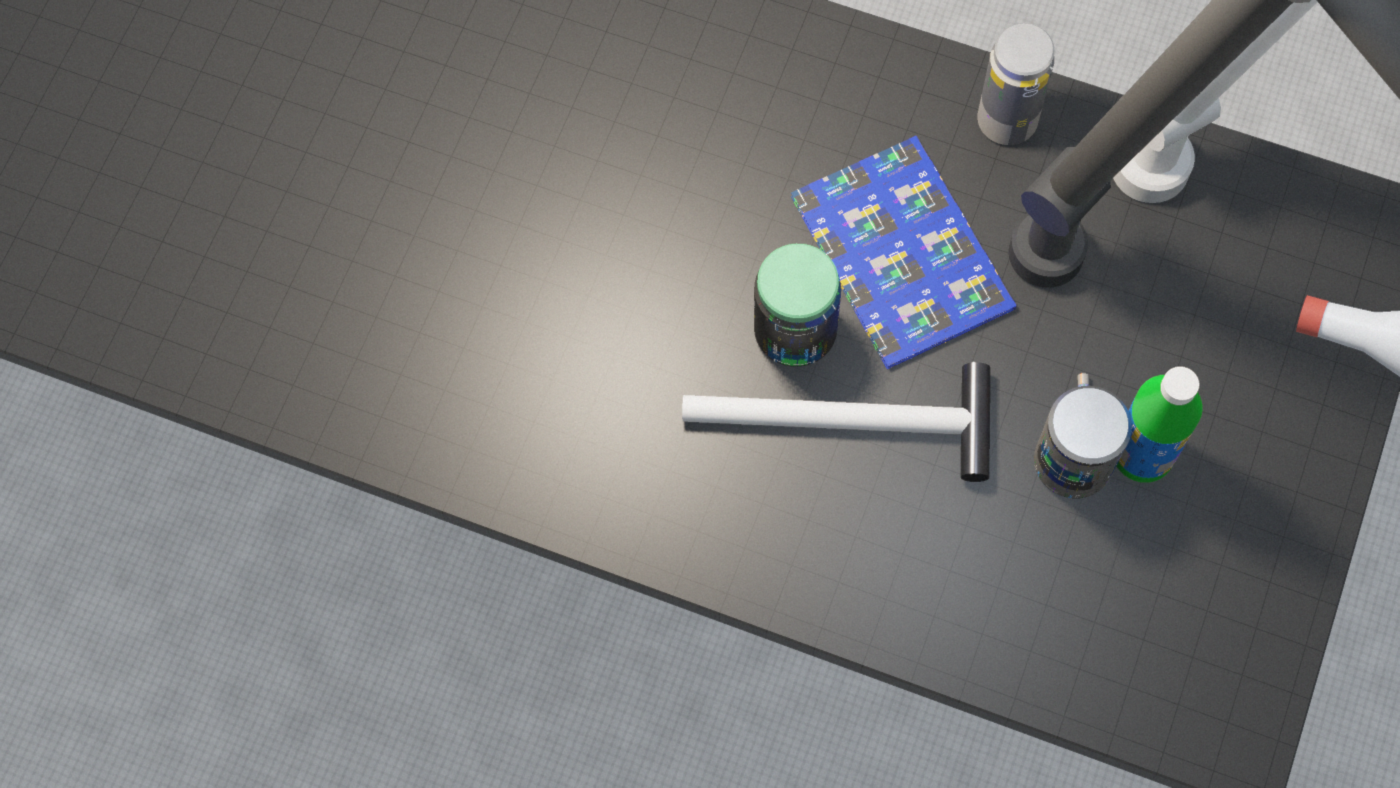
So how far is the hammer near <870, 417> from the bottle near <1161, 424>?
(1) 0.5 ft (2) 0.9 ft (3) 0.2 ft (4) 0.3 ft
(2)
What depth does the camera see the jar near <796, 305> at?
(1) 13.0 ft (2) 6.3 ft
(2)
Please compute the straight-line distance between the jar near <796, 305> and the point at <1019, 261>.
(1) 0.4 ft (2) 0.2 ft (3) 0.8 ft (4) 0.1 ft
(3)
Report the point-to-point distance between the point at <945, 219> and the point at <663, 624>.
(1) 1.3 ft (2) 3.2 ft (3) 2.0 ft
(2)
